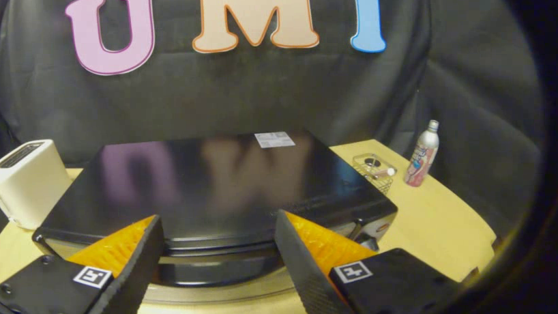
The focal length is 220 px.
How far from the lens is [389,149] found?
2.361ft

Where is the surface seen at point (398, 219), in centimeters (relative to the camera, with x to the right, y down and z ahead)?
(26.5, 15.7, 41.7)

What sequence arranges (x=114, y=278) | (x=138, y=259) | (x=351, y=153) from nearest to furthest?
(x=114, y=278), (x=138, y=259), (x=351, y=153)

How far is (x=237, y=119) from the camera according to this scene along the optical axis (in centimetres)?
60.3

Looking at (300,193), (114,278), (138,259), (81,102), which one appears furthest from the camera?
(81,102)

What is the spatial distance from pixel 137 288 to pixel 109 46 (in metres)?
0.60

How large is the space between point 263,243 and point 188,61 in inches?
20.19

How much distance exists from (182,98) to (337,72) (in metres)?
0.46

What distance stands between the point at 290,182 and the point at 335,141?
1.909ft

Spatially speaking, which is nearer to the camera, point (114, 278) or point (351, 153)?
point (114, 278)

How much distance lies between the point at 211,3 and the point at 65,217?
571 millimetres

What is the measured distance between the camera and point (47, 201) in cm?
26.4

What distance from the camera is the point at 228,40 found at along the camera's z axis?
0.47 m

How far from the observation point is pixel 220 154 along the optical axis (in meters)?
0.25

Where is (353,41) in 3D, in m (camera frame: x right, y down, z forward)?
(0.254, -0.386, 0.581)

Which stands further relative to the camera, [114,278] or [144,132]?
[144,132]

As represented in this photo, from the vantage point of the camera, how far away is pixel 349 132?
75.8cm

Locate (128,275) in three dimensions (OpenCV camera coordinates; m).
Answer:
(-0.057, 0.061, 0.066)

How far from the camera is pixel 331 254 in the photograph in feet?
0.33

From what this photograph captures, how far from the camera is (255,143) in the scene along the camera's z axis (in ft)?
0.94

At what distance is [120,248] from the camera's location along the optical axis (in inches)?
3.34

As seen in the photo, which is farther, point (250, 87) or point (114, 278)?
point (250, 87)

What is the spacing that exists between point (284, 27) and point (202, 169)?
49.7 centimetres
